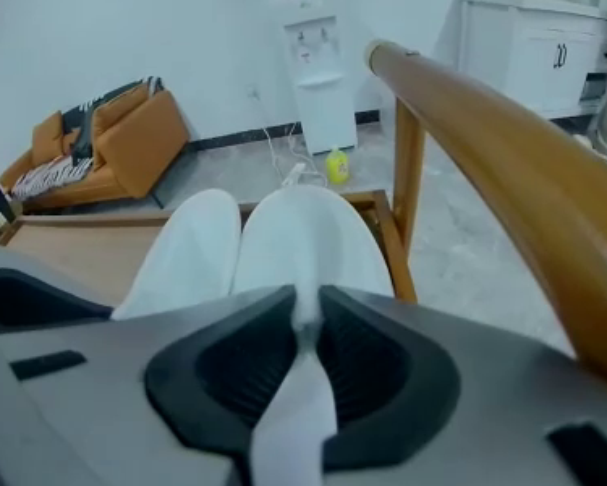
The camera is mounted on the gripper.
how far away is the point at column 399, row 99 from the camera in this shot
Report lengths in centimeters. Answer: Approximately 12.0 centimeters.
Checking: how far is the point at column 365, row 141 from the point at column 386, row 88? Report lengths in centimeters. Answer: It comes to 34.0 centimeters.
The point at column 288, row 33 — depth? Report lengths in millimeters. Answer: Close to 806 millimeters.
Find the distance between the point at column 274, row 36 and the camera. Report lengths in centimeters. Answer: Looks like 101.1 centimeters.
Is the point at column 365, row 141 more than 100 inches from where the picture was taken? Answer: no
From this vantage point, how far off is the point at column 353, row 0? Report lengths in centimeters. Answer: Roughly 82.4 centimeters from the viewpoint.
